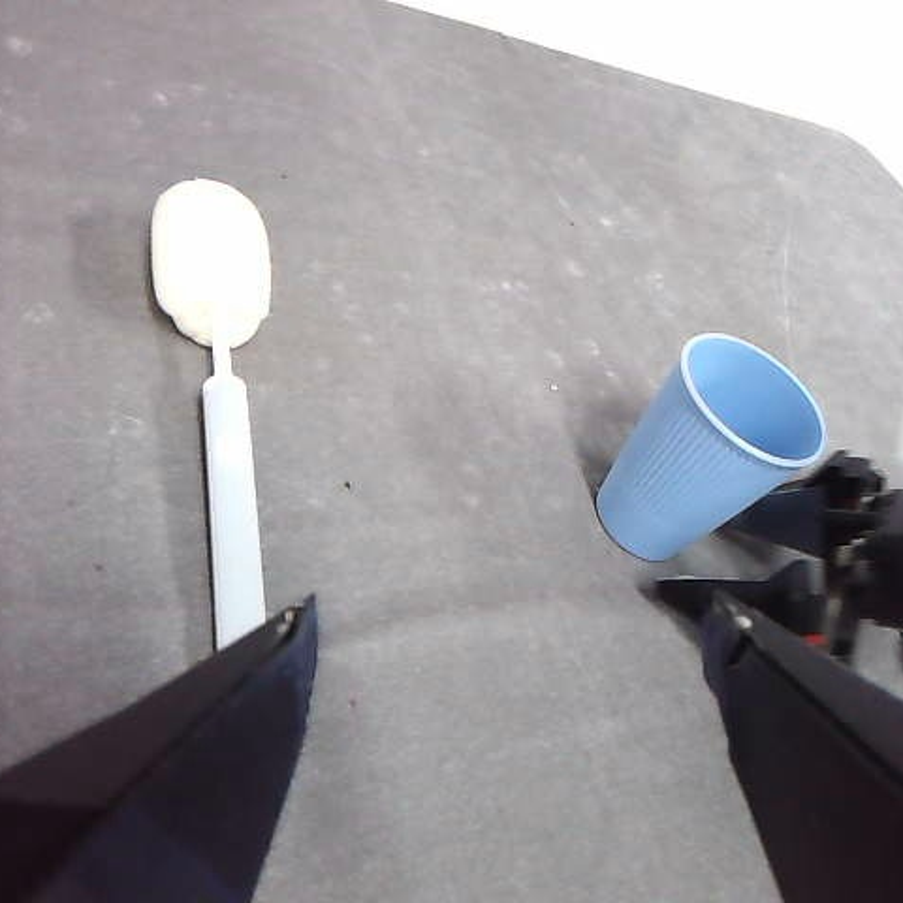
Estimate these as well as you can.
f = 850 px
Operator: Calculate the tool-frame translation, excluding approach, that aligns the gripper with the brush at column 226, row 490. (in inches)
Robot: You'd move 4.7in left and 2.7in down.
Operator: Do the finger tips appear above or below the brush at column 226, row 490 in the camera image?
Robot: The finger tips appear below the brush at column 226, row 490 in the camera image.
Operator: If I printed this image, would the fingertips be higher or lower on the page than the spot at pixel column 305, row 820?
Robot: The fingertips are higher in the image.
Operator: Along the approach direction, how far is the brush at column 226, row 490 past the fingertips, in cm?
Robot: 21.3cm more.
